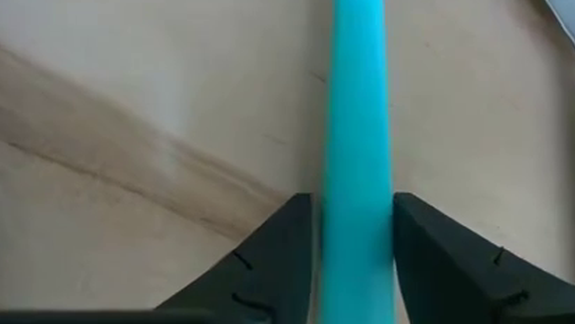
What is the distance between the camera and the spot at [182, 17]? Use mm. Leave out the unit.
99

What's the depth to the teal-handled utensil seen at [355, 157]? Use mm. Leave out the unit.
102

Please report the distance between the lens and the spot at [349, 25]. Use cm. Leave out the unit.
9.8

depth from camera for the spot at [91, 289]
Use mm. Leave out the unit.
113

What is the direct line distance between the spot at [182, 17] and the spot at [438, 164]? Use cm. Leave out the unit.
6.9

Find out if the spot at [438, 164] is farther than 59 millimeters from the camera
yep

